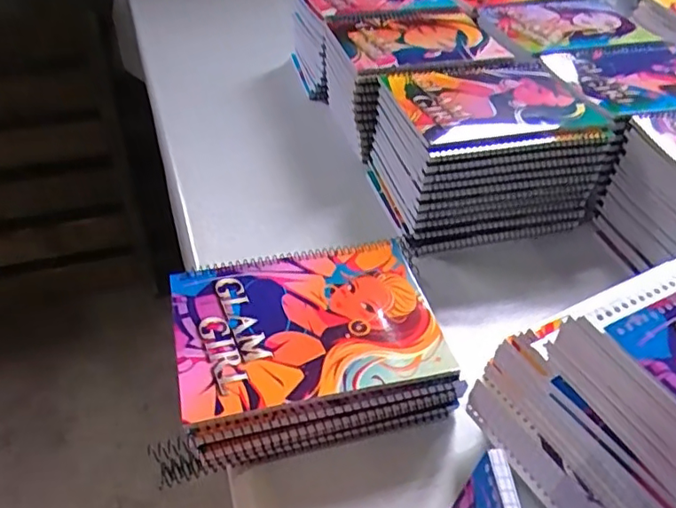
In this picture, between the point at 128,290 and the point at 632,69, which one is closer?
the point at 632,69

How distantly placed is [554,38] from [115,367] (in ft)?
3.842

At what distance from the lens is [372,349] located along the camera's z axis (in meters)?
0.435

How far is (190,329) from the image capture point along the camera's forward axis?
0.438 meters

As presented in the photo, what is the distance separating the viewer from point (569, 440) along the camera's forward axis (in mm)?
357

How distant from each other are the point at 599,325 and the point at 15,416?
136.7cm

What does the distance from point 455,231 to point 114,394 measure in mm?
1036

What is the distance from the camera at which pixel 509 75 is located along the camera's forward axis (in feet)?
2.140

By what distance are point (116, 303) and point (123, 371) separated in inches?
8.30

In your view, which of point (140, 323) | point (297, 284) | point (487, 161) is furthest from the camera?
point (140, 323)

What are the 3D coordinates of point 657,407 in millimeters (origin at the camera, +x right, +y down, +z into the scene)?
(153, 73, 279)

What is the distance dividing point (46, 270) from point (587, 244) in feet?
4.384

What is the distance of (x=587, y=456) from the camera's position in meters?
0.349

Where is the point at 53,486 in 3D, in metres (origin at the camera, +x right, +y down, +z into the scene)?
(-0.583, 0.475, 1.195)

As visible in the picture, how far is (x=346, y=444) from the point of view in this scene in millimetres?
433

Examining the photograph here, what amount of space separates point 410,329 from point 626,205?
1.011 feet

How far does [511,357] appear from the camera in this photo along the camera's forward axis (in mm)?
397

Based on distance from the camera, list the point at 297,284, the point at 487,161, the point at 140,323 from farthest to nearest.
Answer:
the point at 140,323, the point at 487,161, the point at 297,284

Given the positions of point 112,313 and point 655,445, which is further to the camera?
point 112,313

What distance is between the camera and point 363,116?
2.192 feet

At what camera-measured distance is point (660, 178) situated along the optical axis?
0.556 metres

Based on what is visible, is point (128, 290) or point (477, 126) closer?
point (477, 126)

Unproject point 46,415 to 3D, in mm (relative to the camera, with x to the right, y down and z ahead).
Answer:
(-656, 363, 1313)
